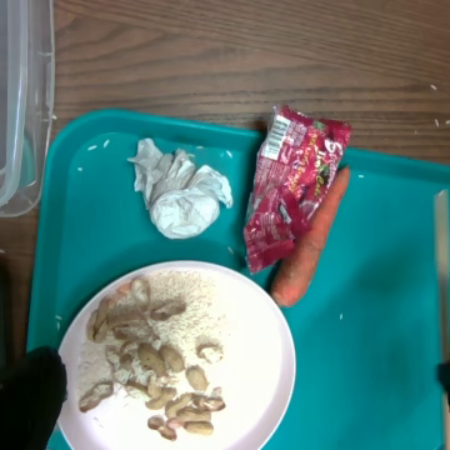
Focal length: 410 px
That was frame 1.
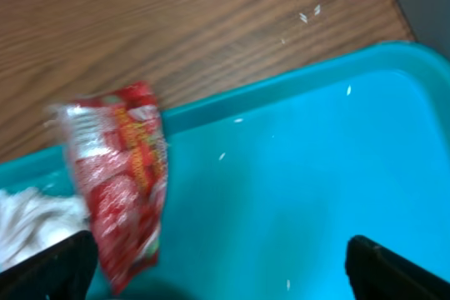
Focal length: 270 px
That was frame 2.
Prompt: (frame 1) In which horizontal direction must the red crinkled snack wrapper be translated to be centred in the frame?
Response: Left

